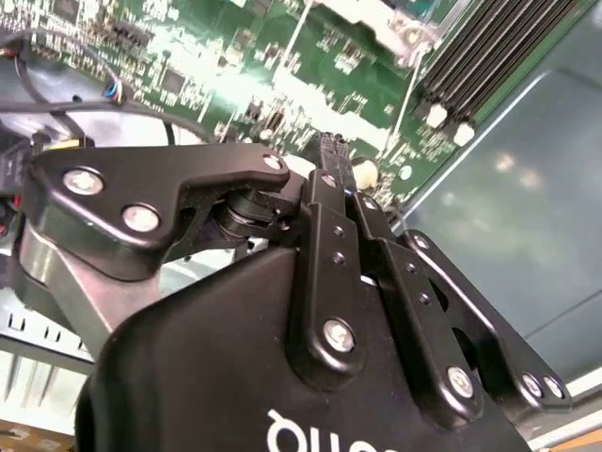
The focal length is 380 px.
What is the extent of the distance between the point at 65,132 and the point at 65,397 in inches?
17.20

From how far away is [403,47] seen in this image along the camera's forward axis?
184 millimetres

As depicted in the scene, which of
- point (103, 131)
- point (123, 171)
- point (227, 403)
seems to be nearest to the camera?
point (227, 403)

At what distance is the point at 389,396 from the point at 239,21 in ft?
0.602

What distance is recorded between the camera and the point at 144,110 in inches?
8.11

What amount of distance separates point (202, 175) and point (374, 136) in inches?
5.97

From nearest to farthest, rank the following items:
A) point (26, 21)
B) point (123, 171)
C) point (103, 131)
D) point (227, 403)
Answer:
point (227, 403) → point (123, 171) → point (26, 21) → point (103, 131)

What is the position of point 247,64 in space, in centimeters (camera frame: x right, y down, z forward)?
(-2.7, -8.6, 19.9)

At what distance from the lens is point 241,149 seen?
11.5 cm

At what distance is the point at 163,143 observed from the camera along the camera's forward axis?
9.48 inches

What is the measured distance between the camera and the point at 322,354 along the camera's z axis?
0.062m

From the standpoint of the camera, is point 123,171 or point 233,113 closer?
point 123,171

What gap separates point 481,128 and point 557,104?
0.043 metres

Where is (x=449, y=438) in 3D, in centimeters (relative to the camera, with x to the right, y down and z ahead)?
(2.8, 4.0, 6.9)

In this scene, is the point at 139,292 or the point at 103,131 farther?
the point at 103,131

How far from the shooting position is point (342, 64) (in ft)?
0.649

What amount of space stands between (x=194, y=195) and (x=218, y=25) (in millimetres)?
133

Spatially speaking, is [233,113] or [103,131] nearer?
[233,113]

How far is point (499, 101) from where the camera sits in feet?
0.681

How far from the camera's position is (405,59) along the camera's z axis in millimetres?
189

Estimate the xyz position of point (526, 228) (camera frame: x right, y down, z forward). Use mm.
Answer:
(100, 2, 163)

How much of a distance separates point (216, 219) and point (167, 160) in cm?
2.9

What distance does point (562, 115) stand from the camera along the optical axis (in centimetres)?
17.0
